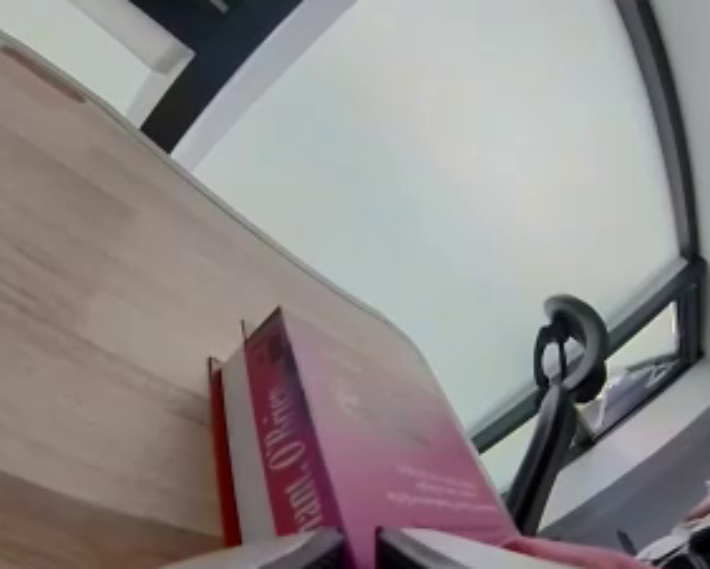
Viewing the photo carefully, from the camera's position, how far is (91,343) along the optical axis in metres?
0.159

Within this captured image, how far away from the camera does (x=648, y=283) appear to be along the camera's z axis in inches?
54.63

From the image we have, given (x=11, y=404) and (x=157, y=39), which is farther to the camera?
(x=157, y=39)

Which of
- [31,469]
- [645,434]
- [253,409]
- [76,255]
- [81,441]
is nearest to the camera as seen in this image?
[31,469]

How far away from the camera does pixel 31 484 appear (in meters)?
0.093

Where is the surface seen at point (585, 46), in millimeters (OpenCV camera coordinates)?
(600, -649, 862)

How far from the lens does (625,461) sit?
5.628 feet

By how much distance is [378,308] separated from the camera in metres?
1.130

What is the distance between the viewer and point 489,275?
46.00 inches

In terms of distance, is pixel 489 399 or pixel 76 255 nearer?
pixel 76 255

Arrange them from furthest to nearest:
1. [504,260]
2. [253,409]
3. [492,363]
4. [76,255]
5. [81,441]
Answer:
[492,363] → [504,260] → [76,255] → [253,409] → [81,441]

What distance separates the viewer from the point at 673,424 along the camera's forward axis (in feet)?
5.430

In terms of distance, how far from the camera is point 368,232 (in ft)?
3.289

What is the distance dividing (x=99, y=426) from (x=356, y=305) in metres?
0.461

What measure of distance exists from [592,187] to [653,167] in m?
0.281

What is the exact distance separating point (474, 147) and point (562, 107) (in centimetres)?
28.9

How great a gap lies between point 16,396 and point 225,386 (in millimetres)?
101

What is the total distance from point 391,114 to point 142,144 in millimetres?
616

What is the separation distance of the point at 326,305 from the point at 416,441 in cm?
30.2

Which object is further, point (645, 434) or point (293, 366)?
point (645, 434)

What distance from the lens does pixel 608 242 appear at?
1218mm

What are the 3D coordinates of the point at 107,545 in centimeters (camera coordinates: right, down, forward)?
(-8.5, 8.5, 9.6)

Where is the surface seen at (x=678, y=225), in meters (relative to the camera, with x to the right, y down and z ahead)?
(1.269, -0.274, 1.253)
